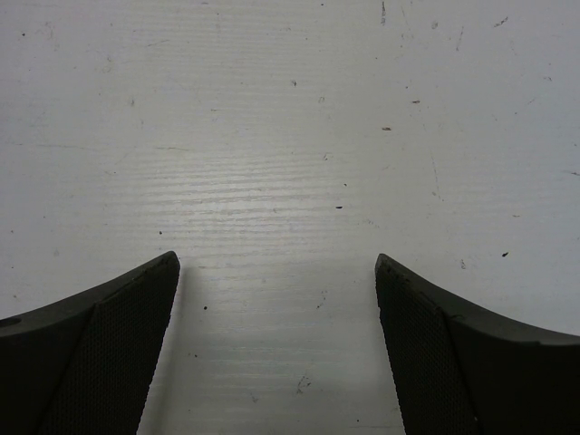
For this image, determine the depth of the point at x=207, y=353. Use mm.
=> 151
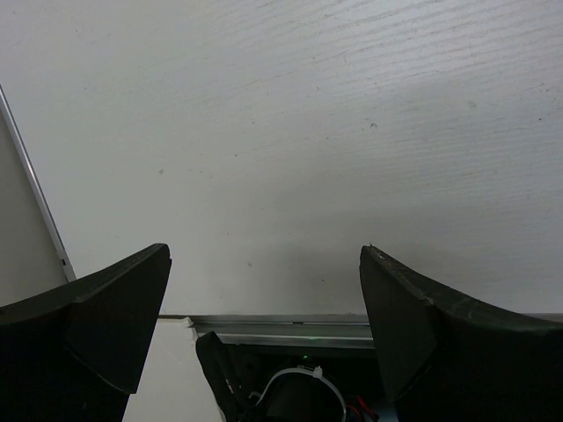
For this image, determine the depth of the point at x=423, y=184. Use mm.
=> 213
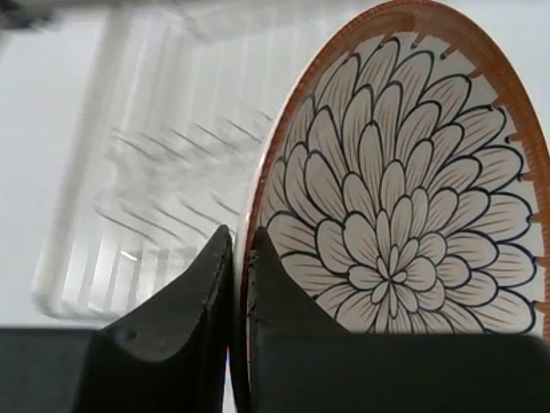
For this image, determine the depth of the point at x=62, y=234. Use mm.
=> 596
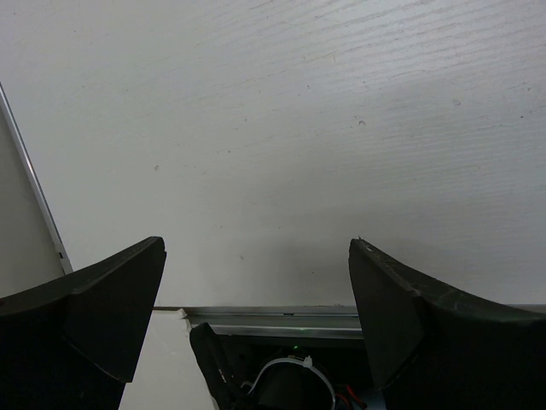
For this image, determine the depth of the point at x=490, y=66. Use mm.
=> 182
